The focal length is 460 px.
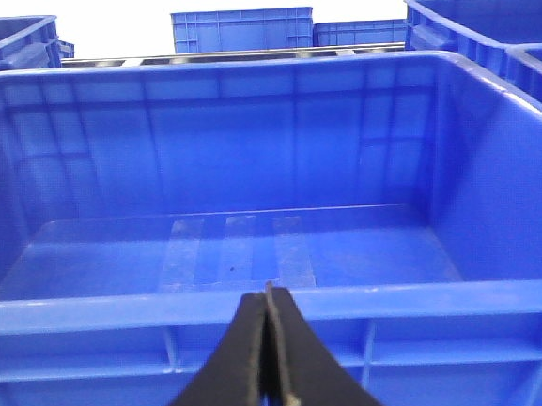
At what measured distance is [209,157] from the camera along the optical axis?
0.436 metres

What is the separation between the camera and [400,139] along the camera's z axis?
43.6 centimetres

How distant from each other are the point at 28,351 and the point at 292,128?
30.0 centimetres

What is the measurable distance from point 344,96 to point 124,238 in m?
0.245

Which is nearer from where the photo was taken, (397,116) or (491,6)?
(397,116)

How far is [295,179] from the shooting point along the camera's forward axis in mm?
452

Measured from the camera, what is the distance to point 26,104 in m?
0.408

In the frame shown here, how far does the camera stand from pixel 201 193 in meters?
0.454

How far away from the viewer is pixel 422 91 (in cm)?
41.3

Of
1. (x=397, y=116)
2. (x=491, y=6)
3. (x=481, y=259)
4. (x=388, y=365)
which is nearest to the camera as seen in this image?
(x=388, y=365)

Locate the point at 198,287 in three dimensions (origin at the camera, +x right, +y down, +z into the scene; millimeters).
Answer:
(-59, 69, 377)

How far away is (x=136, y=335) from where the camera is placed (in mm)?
175

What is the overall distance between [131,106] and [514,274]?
32.9 centimetres

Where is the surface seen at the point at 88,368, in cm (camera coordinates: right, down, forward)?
(-7.1, 6.4, 17.9)

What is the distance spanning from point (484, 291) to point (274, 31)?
89.9 centimetres

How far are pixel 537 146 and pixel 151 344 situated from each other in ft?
0.798

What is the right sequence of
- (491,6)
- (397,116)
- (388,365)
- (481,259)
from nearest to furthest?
(388,365) → (481,259) → (397,116) → (491,6)

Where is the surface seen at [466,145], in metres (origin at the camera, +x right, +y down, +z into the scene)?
(0.154, -0.045, 0.367)

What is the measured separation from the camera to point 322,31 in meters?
1.049

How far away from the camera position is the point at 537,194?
10.96 inches

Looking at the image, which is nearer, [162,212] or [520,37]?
[162,212]

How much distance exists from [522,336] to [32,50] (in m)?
0.589

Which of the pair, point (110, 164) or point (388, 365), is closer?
point (388, 365)
